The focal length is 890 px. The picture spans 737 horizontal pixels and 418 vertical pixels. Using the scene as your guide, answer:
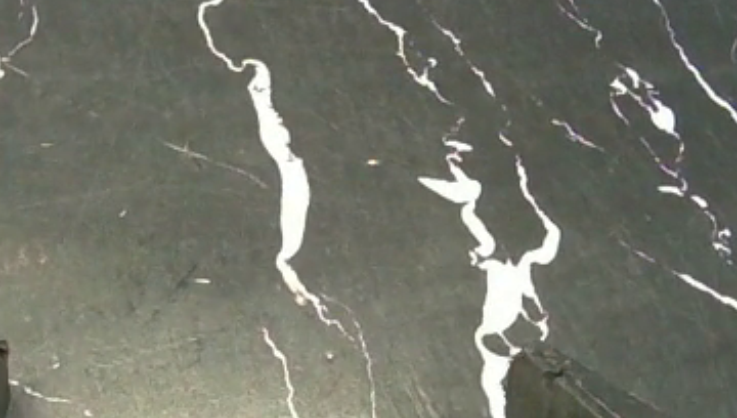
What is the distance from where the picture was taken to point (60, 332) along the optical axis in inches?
6.60

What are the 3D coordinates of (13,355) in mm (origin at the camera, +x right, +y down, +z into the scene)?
(-68, 28, 164)

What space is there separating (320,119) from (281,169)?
0.051 ft

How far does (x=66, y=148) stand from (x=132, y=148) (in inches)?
0.54

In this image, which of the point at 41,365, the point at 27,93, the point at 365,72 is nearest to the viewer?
the point at 41,365

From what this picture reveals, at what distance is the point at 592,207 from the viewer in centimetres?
20.6

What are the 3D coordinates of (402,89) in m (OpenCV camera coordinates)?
(0.007, -0.027, 0.208)

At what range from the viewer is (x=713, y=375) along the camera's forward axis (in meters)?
0.195

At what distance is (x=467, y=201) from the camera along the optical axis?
7.86 inches

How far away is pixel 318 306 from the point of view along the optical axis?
0.182 meters

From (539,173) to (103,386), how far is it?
0.107 meters

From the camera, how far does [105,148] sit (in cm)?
18.6

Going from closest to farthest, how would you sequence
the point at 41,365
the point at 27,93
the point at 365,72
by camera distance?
the point at 41,365 → the point at 27,93 → the point at 365,72

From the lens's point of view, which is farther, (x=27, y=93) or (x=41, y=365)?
(x=27, y=93)

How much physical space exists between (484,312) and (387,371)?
25mm

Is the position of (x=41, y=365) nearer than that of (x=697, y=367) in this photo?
Yes

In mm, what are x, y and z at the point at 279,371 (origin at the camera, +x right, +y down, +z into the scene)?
(-18, 32, 174)

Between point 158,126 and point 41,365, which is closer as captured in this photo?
point 41,365

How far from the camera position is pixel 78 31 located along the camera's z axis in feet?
0.645

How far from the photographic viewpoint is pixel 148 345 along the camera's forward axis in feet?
0.559

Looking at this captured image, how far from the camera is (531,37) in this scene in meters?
0.223

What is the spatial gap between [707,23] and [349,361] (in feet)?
0.437

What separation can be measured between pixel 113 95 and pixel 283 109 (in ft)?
0.123
